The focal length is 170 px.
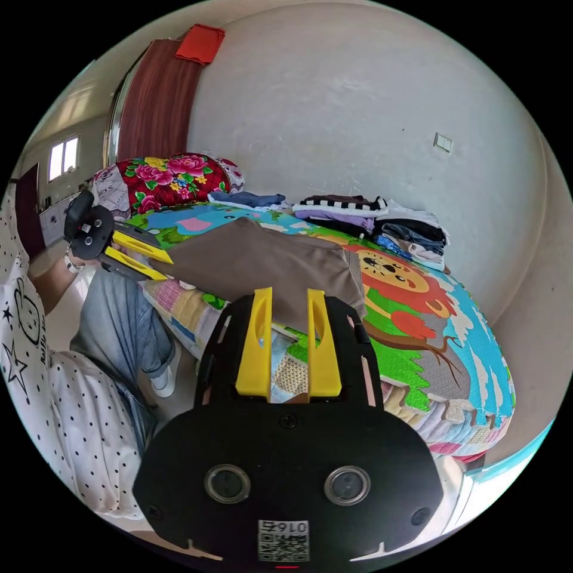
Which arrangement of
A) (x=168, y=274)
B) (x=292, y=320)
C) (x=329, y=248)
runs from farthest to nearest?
(x=329, y=248)
(x=168, y=274)
(x=292, y=320)

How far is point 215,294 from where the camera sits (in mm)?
341

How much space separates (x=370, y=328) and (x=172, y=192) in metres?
1.392

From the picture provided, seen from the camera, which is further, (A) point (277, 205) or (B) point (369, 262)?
(A) point (277, 205)

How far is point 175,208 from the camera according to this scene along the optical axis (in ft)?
3.112

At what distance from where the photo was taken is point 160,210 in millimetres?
863

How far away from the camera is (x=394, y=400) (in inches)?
8.51

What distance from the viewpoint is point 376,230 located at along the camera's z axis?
35.71 inches

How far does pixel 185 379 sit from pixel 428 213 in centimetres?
211.1

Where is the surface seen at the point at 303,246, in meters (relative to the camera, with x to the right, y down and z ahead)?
(0.060, -0.144, 0.545)

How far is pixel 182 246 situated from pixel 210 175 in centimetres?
116.6

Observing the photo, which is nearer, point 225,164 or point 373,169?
point 373,169

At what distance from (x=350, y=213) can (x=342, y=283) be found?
76.1 cm

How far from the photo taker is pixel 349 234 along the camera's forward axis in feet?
3.213

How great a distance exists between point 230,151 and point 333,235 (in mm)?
1641

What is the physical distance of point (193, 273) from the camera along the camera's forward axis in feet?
1.277

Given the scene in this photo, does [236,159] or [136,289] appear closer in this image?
[136,289]

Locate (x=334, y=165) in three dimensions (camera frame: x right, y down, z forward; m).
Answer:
(0.421, -1.065, 1.175)

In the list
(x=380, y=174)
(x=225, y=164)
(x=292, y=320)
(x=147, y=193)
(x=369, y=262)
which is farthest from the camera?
(x=225, y=164)

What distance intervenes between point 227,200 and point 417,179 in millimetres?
1542

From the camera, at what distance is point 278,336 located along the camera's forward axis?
0.998 ft

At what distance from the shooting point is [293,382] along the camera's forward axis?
290mm

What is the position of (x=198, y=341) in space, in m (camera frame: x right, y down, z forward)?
(-0.211, 0.124, 0.367)
